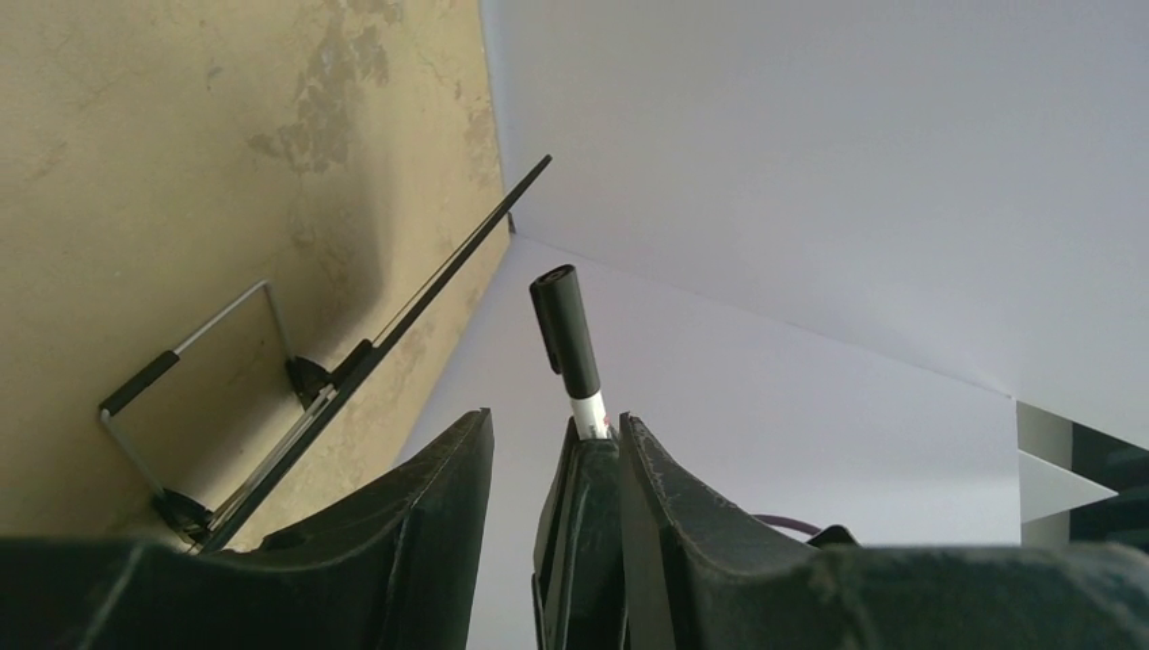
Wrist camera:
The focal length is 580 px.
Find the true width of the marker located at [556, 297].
I'd say 1.3 cm.
